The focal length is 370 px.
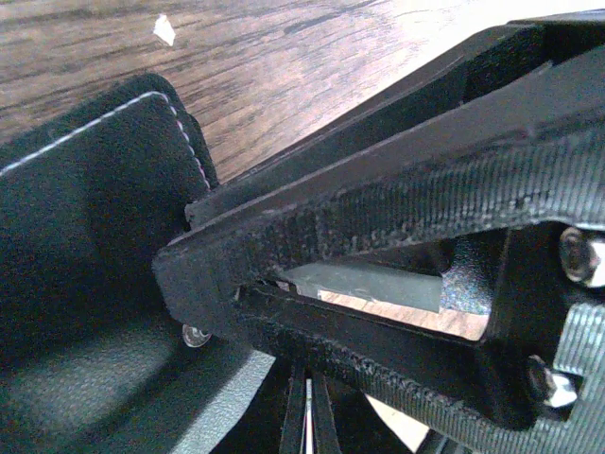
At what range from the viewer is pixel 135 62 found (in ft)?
0.271

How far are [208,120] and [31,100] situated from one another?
3.9 centimetres

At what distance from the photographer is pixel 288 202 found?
0.052 meters

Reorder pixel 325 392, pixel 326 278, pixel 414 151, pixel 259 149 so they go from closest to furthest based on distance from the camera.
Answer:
pixel 414 151 → pixel 325 392 → pixel 326 278 → pixel 259 149

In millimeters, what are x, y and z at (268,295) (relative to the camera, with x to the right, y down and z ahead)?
(-7, 12, 69)

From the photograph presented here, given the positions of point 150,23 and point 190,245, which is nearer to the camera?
point 190,245

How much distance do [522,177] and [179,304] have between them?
0.057 meters

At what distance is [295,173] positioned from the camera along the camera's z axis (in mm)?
77

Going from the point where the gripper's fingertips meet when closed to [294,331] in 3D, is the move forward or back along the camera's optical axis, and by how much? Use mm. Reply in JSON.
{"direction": "back", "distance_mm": 33}

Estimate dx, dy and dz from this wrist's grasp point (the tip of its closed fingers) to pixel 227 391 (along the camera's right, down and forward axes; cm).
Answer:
(-2.5, 1.6, 2.1)

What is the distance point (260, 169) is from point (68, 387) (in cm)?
6.5

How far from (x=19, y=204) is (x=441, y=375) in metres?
0.078

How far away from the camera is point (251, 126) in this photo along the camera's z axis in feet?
0.359

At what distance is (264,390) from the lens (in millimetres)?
68

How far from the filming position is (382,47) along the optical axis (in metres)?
0.148

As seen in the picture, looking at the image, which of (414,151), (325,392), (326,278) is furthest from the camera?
(326,278)

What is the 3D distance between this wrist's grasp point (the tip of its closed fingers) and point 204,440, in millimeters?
46

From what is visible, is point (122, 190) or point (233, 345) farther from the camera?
point (233, 345)

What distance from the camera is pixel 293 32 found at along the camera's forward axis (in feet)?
0.374

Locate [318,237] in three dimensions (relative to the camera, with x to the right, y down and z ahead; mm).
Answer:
(2, 1, 50)

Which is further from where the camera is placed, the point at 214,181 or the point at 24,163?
the point at 214,181

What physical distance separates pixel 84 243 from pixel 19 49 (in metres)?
0.038

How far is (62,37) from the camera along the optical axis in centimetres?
7.2

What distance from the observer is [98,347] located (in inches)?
3.31

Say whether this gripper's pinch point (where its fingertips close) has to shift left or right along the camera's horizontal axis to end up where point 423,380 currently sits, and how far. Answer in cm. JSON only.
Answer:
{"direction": "right", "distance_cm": 1.8}

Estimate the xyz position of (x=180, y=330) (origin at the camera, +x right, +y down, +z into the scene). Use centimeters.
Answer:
(-3.4, 2.7, 9.9)
